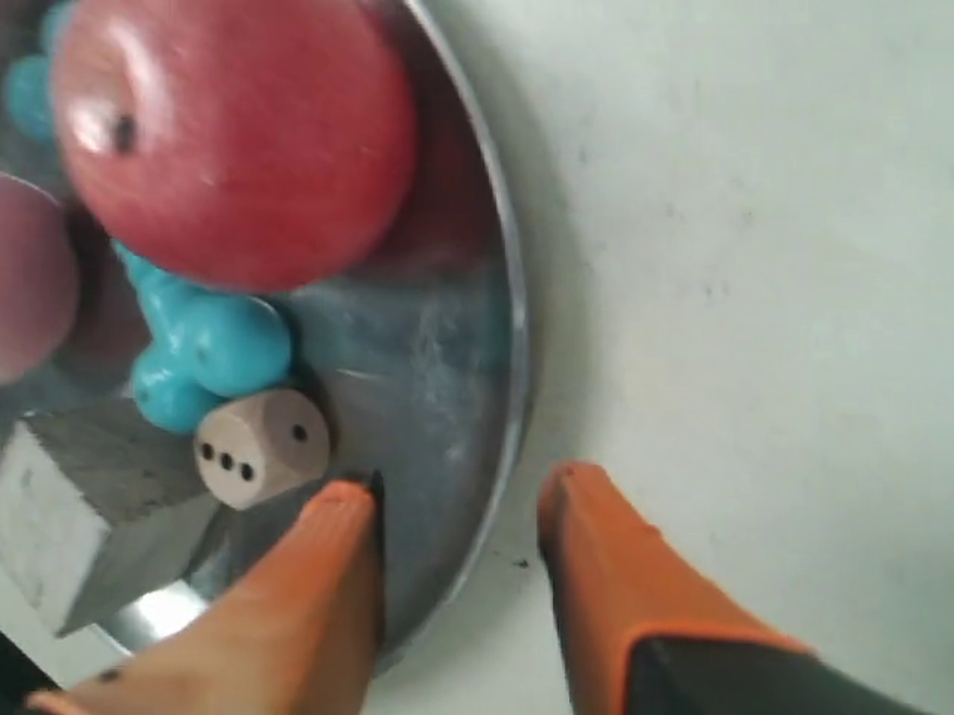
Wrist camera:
**Question:** If the picture were flipped upside down, would the apple near (236, 133) be below the die near (263, 446)?
a: no
b: yes
**Answer:** b

**Question:** Compared with the right side of the image, does the left side show more or less of the apple near (236, 133)?
a: less
b: more
**Answer:** b

